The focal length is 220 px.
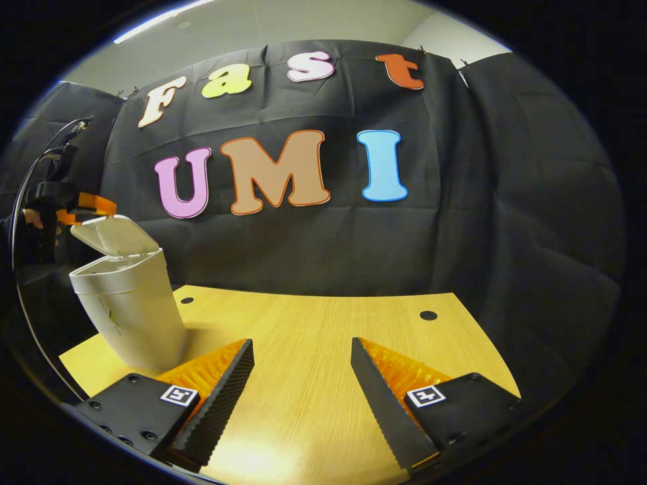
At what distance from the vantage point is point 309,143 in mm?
662

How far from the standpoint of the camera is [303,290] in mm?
778

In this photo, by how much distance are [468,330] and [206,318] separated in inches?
29.16

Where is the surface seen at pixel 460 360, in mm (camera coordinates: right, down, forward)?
(307, 269, 343)

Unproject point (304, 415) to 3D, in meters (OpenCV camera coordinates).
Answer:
(-0.020, 0.308, 0.246)

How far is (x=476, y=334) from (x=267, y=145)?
0.884 meters

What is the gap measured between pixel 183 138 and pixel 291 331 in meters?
0.886

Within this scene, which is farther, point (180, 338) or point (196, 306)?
point (196, 306)

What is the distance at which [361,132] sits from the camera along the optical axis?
25.45 inches

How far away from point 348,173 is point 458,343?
0.627 metres

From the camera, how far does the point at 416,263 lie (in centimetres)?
72.8

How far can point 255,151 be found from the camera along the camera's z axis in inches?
26.54

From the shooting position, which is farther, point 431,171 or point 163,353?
point 431,171

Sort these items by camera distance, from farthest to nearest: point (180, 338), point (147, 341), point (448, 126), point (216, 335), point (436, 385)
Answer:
point (448, 126), point (216, 335), point (180, 338), point (147, 341), point (436, 385)

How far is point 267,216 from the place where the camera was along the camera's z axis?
0.724m

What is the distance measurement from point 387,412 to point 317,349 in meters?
0.413

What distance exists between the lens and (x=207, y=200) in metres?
0.719

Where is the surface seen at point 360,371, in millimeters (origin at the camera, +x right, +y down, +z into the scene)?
(27, 92, 119)

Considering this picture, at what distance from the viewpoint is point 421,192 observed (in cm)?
67.6

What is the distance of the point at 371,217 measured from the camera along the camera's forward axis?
27.74 inches

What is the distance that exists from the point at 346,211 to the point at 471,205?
0.469 metres

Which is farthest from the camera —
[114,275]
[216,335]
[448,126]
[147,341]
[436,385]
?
[448,126]

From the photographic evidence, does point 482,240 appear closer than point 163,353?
No
